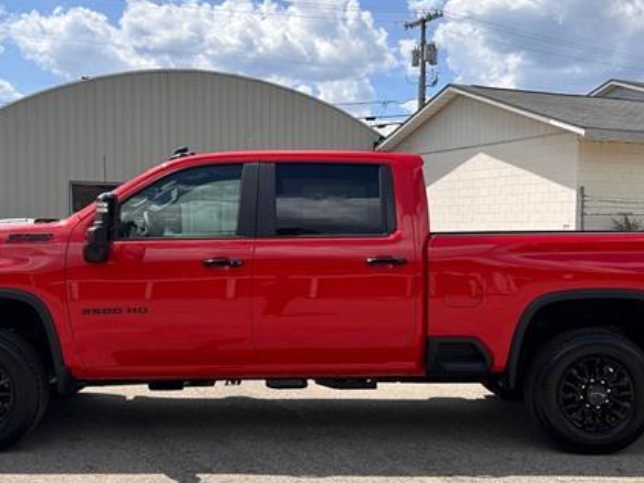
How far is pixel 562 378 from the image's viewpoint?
5504 millimetres

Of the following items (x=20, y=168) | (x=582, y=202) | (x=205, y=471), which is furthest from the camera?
(x=20, y=168)

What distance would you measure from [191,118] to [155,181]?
897 inches

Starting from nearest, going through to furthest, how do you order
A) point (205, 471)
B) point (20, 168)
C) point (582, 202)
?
point (205, 471) → point (582, 202) → point (20, 168)

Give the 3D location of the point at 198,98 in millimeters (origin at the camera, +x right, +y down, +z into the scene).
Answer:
(-4193, -4826, 27849)

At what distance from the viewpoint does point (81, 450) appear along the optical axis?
18.3 feet

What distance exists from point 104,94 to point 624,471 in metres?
24.2

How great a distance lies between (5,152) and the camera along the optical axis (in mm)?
25647

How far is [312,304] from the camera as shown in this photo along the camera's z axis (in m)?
5.40

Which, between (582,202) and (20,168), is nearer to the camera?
(582,202)

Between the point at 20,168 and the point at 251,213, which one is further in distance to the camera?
the point at 20,168

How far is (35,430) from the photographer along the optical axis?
6042 mm

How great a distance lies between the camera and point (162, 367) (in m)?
5.47

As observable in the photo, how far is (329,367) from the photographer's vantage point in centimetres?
554

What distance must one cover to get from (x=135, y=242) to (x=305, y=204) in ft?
3.83

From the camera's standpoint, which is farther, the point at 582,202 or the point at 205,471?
the point at 582,202

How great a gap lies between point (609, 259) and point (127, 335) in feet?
10.6

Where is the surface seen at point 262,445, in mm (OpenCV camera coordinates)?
(-419, 1436, 5695)

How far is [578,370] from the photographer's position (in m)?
5.55

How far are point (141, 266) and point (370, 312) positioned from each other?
154 centimetres

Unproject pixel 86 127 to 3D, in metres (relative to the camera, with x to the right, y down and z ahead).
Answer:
(-7.62, -3.68, 26.50)

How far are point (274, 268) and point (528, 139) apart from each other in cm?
1313

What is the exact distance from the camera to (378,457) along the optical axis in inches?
214
